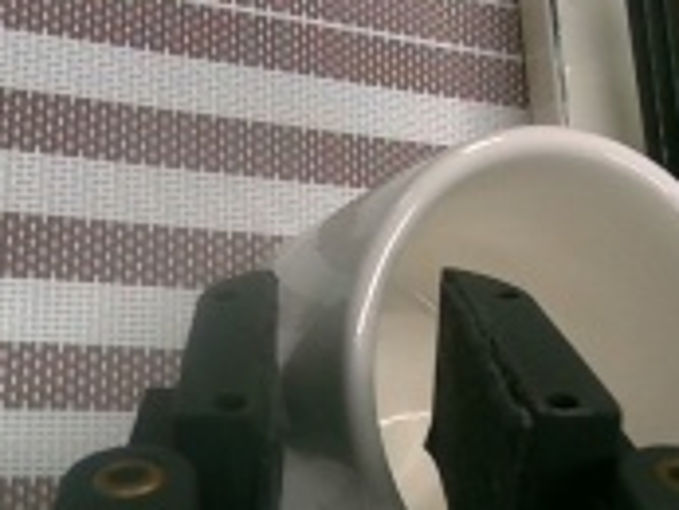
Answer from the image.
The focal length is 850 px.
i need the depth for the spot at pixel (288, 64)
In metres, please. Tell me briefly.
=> The distance from the camera to the spot at pixel (288, 64) is 0.174 m.
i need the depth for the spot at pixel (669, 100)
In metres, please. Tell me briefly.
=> The distance from the camera to the spot at pixel (669, 100) is 0.185 m.
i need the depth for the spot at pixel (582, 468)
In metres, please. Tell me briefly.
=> The distance from the camera to the spot at pixel (582, 468) is 0.077 m.
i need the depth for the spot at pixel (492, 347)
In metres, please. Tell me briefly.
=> The distance from the camera to the spot at pixel (492, 347) is 0.090 m.
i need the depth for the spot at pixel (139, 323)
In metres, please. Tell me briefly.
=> The distance from the camera to the spot at pixel (139, 323) is 0.151 m.
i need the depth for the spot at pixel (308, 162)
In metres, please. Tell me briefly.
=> The distance from the camera to the spot at pixel (308, 162) is 0.171 m.
